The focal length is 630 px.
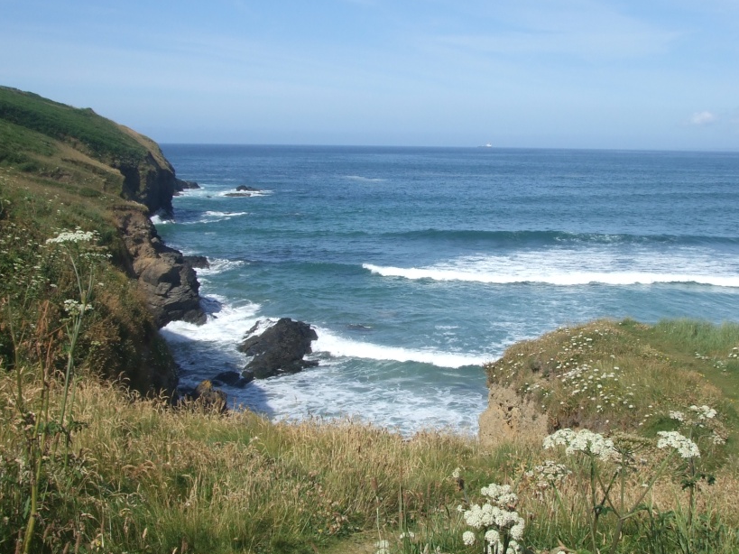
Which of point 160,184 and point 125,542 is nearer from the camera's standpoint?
point 125,542

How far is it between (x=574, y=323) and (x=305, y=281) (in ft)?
44.6

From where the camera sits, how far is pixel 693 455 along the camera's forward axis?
311 cm

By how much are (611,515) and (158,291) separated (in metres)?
22.7

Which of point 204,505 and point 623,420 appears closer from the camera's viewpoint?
point 204,505

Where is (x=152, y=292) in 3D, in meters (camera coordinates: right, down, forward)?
(-8.32, 0.60, 24.70)

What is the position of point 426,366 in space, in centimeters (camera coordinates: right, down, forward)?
(181, 284, 1995)

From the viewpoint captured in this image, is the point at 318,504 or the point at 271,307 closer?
the point at 318,504

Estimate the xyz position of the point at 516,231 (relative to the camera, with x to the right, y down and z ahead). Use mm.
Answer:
(10973, -3394, 46569)

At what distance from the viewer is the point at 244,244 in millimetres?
41339

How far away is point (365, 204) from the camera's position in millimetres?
62890

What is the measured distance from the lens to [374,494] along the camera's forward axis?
5.00 metres

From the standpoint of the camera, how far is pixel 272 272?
3342 centimetres

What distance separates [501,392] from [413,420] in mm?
3075

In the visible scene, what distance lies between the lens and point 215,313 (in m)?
26.2

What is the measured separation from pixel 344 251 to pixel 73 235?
115ft

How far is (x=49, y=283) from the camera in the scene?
34.8ft

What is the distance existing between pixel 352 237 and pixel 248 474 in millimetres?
40250

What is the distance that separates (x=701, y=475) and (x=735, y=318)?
80.0ft

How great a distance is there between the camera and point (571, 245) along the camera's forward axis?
4124 cm

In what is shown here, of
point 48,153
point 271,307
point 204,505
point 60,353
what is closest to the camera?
point 60,353

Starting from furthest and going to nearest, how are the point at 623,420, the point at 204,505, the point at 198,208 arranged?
the point at 198,208, the point at 623,420, the point at 204,505

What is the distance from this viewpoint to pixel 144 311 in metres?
13.9
